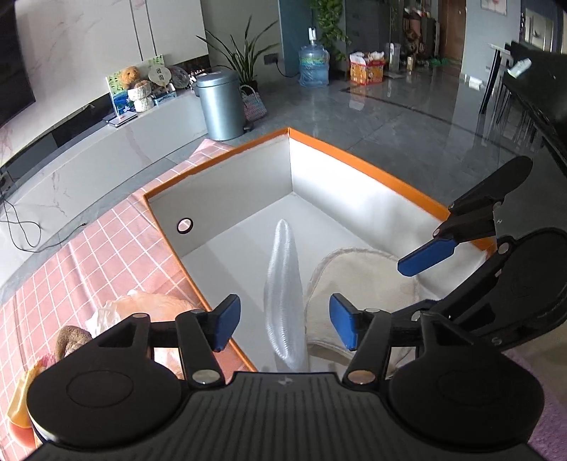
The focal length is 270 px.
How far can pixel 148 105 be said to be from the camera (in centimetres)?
123.1

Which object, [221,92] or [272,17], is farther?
[272,17]

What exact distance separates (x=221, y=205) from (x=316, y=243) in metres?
0.13

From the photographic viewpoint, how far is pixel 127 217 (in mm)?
398

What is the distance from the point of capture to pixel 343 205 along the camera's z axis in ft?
1.12

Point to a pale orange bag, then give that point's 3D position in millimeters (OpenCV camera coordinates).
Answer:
(149,304), at (-134, 66, 229)

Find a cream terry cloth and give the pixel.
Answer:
(357, 273)

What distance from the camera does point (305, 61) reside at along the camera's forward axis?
1961 mm

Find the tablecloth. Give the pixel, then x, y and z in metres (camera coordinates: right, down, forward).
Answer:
(89, 255), at (-0.322, 0.030, 0.344)

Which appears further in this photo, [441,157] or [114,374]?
[441,157]

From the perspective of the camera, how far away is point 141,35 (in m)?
1.04

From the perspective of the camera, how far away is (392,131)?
4.793ft

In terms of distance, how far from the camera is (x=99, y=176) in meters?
1.12

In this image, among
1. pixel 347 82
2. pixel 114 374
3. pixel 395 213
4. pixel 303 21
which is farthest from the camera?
pixel 347 82

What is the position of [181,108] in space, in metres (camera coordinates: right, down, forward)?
(-0.609, -0.749, 1.324)

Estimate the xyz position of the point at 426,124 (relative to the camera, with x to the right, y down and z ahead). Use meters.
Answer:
(0.990, -0.794, 1.557)

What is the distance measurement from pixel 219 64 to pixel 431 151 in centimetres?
153.5

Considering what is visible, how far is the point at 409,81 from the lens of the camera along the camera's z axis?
240.6 cm

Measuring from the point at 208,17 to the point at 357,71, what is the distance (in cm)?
149.7

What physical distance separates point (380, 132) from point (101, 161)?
161.0 centimetres

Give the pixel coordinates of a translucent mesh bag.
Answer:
(284, 294)
